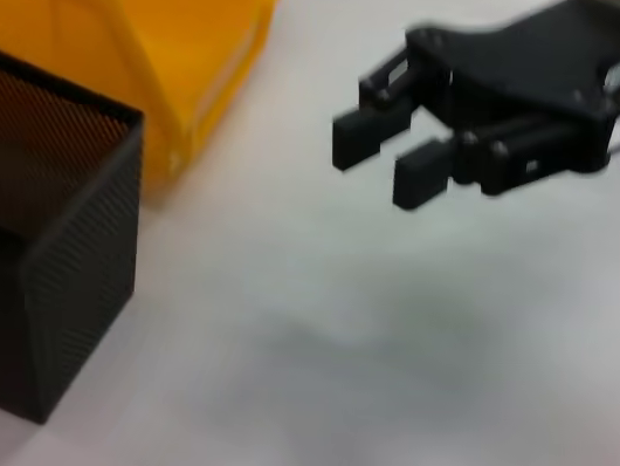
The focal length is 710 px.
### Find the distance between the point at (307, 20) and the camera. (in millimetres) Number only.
500

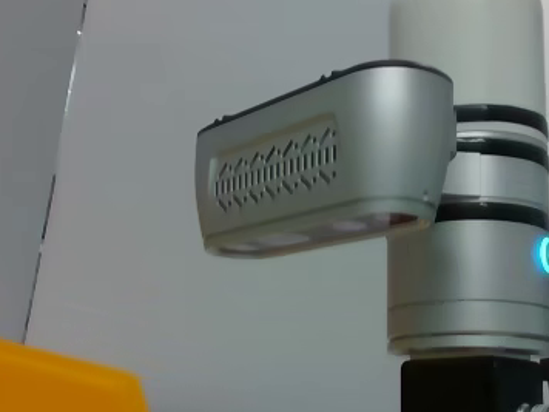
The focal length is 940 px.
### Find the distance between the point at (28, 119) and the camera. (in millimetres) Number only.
811

